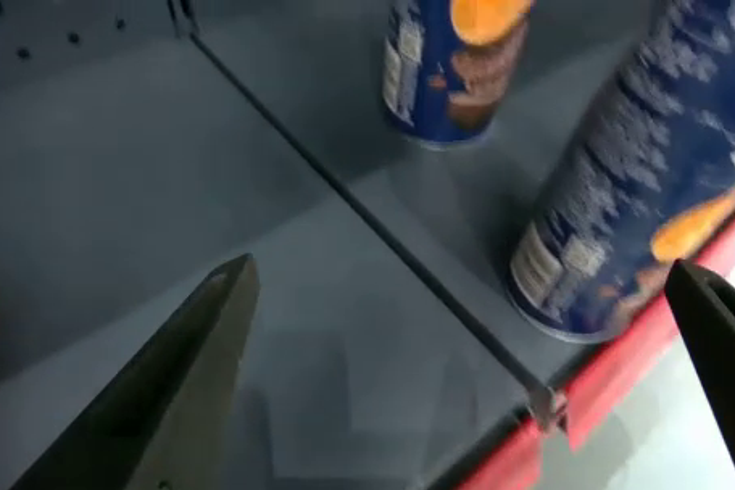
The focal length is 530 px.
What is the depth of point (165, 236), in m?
0.242
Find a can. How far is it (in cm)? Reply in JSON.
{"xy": [453, 41], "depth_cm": 24.2}
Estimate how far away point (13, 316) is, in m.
0.213
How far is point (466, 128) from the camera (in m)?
0.286
